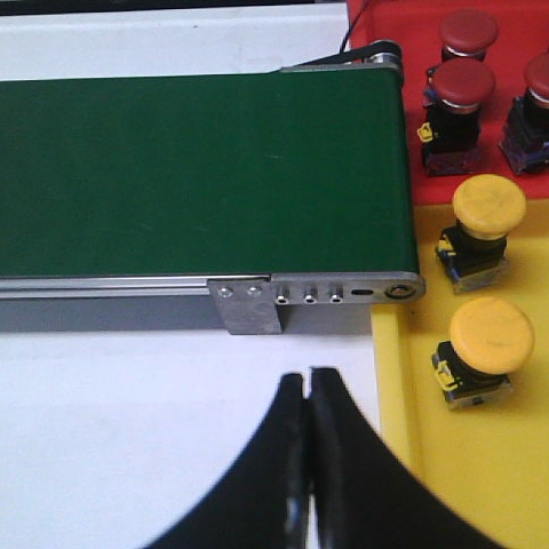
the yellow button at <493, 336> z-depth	10 in
